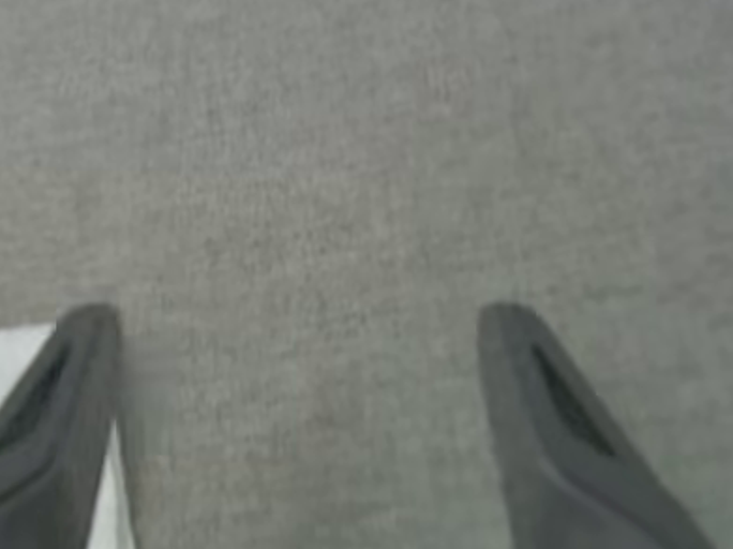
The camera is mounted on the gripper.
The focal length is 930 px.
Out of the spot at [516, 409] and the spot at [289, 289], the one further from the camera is the spot at [289, 289].
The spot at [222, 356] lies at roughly 6 in from the camera.
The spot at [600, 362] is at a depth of 6 in.
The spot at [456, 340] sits 6 in from the camera.
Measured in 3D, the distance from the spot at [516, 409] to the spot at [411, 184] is 3 in.
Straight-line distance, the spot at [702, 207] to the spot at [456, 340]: 2 in.
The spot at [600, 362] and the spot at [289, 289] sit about 2 in from each other.
